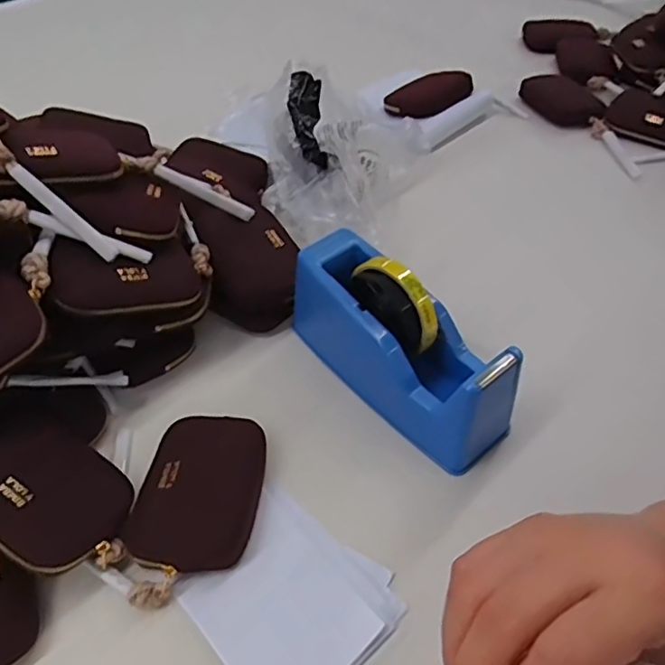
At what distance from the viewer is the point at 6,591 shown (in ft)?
1.227

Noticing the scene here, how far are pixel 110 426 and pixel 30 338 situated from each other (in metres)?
0.114

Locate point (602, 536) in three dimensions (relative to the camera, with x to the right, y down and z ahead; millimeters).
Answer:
(105, 79, 228)

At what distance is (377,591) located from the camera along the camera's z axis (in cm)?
38.7

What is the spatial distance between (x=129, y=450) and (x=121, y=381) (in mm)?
56

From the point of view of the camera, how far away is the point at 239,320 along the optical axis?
1.772 feet

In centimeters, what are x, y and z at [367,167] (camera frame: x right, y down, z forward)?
(4.1, -19.5, 69.1)

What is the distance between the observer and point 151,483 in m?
0.415

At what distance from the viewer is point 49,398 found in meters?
0.461

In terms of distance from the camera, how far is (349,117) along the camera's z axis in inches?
27.45

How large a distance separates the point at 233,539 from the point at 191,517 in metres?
0.033

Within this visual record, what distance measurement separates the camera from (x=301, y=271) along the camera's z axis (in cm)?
48.4

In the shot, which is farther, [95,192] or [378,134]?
[378,134]

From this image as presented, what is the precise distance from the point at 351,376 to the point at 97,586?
0.244 m

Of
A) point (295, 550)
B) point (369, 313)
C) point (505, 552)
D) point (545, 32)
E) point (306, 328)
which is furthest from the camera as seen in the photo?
point (545, 32)

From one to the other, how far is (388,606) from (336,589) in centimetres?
3.6

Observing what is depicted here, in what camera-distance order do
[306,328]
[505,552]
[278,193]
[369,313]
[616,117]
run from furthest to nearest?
[616,117], [278,193], [306,328], [369,313], [505,552]

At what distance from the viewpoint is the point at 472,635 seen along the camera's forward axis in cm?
21.2

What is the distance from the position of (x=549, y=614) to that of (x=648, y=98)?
2.639ft

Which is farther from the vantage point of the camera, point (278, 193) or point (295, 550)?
point (278, 193)

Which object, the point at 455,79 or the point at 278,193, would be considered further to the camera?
the point at 455,79

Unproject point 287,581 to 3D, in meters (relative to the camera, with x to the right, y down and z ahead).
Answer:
(-0.030, 0.166, 0.390)

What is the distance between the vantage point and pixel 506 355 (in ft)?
1.326
